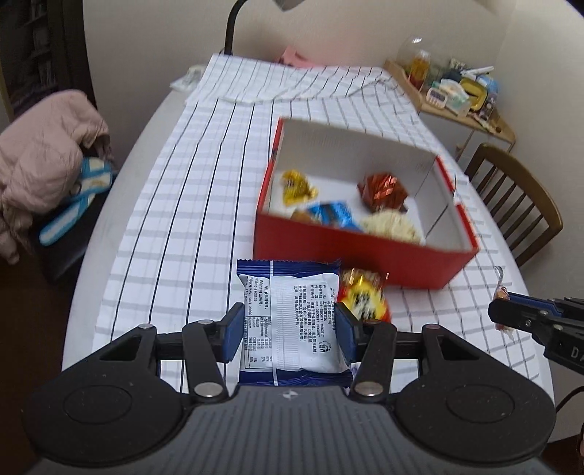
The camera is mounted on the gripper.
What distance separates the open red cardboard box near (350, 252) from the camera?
Approximately 304 millimetres.
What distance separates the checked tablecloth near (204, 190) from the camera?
Approximately 431 millimetres.
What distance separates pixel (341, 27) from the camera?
Approximately 808 millimetres.
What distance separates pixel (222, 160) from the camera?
Approximately 484 millimetres.
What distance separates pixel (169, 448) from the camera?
Approximately 39 millimetres.
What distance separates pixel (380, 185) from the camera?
Approximately 419 millimetres.
